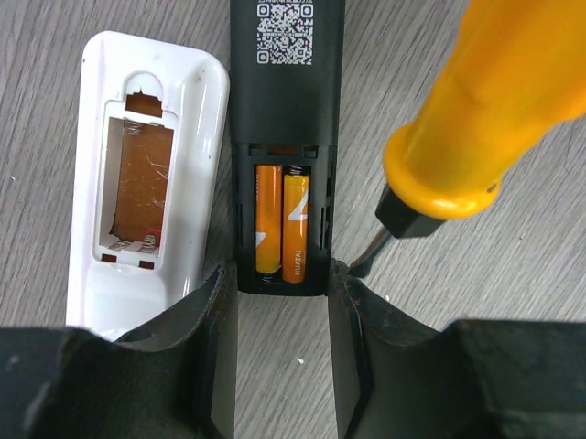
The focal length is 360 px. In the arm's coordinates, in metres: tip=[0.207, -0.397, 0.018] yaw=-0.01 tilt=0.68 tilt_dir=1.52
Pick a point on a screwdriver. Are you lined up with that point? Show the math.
Screwdriver: at (511, 81)
Where the gripper would land, going straight down: (285, 265)
Gap right in the image ≈ 0.023 m
Gap up in the image ≈ 0.054 m
Image right, in the arm's axes = (cos(yaw), sin(yaw)) = (cos(-0.01), sin(-0.01)) = (1.000, -0.010)
Image up, in the arm's axes = (-sin(yaw), cos(yaw)) = (0.010, 1.000)
Move = gap right * image right + gap up * image up = 0.023 * (1.000, -0.010) + 0.054 * (0.010, 1.000) = (0.024, 0.054) m
Goal = tip + move = (0.207, -0.397) + (0.024, 0.054) = (0.231, -0.343) m
Length of the move = sqrt(0.024^2 + 0.054^2) = 0.059 m
Lined up (within 0.02 m)? 0.059 >= 0.02, so no
